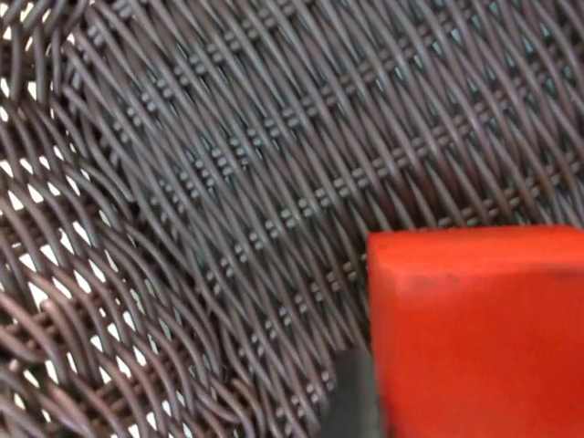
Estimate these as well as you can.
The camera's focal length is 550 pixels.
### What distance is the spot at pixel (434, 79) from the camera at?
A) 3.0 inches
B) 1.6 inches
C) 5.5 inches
C

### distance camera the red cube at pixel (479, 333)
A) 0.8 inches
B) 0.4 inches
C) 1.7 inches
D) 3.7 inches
D

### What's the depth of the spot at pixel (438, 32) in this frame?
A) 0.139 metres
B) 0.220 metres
A

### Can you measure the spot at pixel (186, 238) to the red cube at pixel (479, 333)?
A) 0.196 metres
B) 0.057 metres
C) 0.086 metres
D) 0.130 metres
C

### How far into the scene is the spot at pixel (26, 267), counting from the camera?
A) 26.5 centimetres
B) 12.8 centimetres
B

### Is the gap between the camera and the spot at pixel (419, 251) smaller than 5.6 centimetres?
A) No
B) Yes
A

